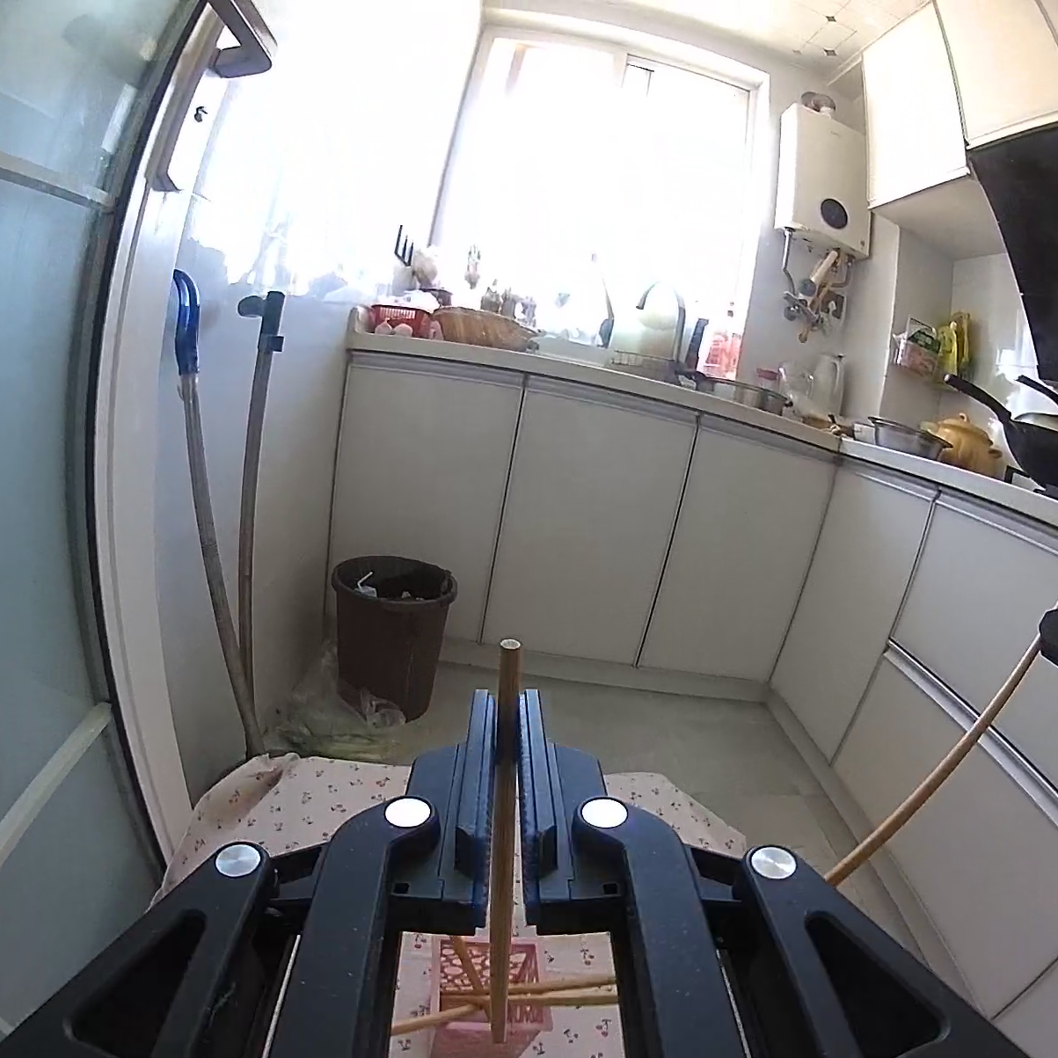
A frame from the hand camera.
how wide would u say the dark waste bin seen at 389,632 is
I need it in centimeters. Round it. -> Roughly 22 cm.
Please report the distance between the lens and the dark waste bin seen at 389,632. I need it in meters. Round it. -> Roughly 1.02 m.
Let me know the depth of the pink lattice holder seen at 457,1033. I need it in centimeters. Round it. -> Roughly 25 cm.
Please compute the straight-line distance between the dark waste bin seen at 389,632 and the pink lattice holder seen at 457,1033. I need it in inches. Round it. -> Roughly 32 in.
